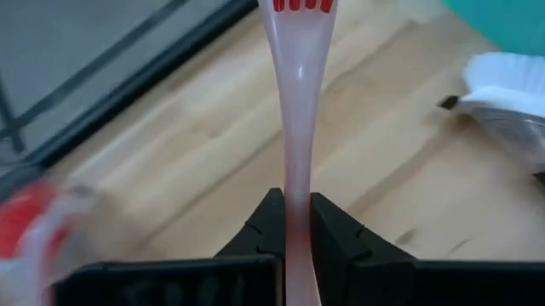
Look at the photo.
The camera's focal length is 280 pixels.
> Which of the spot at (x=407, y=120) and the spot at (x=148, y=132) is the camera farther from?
The spot at (x=148, y=132)
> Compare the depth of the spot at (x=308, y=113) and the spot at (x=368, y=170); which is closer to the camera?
The spot at (x=308, y=113)
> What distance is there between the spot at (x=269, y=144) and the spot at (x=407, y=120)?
About 144 mm
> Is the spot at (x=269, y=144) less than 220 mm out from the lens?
No
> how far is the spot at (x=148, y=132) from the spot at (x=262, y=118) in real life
About 136 mm
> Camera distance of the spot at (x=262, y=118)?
About 308 mm
